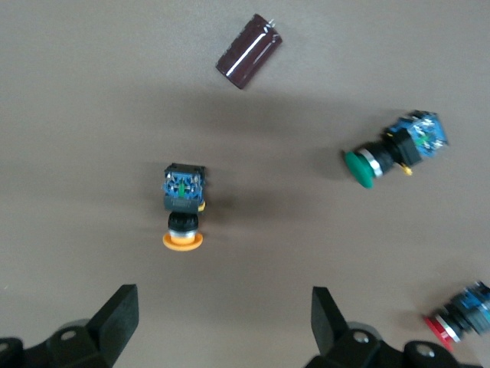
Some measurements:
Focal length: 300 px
What two moves in the plane perpendicular to the gripper's axis would put the TCP in line with the dark capacitor @ 249,52?
(1) 1 cm right / 15 cm down (2) 1 cm right / 15 cm up
=> (2) 1 cm right / 15 cm up
Give me the in-plane correction for aiming the gripper at the green-capped button @ 390,151.
(1) 14 cm left / 8 cm down (2) 14 cm right / 8 cm up (3) 14 cm right / 8 cm down (4) 14 cm left / 8 cm up
=> (2) 14 cm right / 8 cm up
I'm trying to aim at the red-capped button @ 458,314 — tell me the sideways and up/down shift.
(1) 25 cm right / 10 cm up (2) 25 cm right / 10 cm down (3) 25 cm left / 10 cm down (4) 25 cm left / 10 cm up
=> (2) 25 cm right / 10 cm down
Along the tool's pointing axis, how far past the tip is the green-capped button @ 390,151?
(1) 10 cm (2) 46 cm (3) 5 cm (4) 22 cm
=> (1) 10 cm
Depth reading at the red-capped button @ 458,314?
(1) 11 cm (2) 57 cm (3) 33 cm (4) 19 cm
=> (3) 33 cm
how far do I still have to push forward to be even with the dark capacitor @ 249,52
(1) 8 cm (2) 13 cm
=> (1) 8 cm
